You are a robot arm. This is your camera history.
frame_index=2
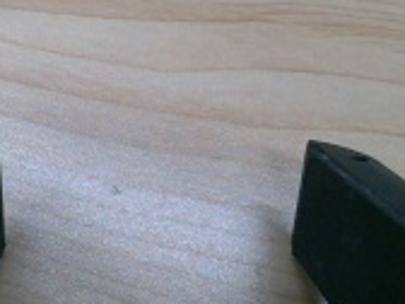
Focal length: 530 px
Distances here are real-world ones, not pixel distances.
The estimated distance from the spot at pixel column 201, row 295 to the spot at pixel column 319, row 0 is 8.8 centimetres.
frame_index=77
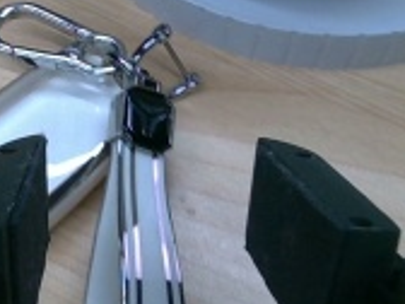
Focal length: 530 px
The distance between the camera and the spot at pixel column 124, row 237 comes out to 12.4 centimetres.
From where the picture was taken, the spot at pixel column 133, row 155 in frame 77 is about 13.7 centimetres away.
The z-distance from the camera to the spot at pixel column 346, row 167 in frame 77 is 16.2 centimetres.
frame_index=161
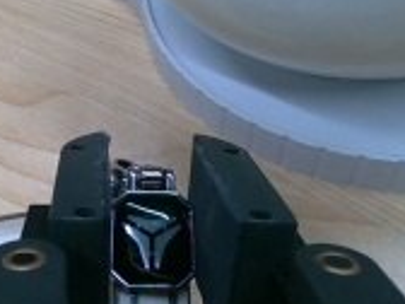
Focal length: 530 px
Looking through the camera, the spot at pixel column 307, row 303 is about 7.0 centimetres away.
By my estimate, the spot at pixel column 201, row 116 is 17.4 centimetres from the camera.
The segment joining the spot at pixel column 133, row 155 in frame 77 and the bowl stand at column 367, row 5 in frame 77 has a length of 9.4 centimetres.
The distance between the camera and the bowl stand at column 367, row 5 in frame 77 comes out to 17.9 centimetres.
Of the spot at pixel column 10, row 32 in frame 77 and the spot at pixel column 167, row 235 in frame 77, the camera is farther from the spot at pixel column 10, row 32 in frame 77.
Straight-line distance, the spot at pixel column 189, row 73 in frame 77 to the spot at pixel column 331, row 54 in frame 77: 4.5 centimetres.
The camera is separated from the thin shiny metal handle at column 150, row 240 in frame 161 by 9.5 centimetres.
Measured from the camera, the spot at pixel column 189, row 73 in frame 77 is 17.1 centimetres away.
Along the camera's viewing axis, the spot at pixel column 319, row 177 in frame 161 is 16.2 centimetres out.
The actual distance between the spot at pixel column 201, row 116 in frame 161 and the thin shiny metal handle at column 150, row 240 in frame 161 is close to 8.4 centimetres.
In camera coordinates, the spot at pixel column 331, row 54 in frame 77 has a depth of 17.6 centimetres.
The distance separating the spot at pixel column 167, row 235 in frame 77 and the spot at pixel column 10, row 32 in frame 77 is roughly 10.2 centimetres.
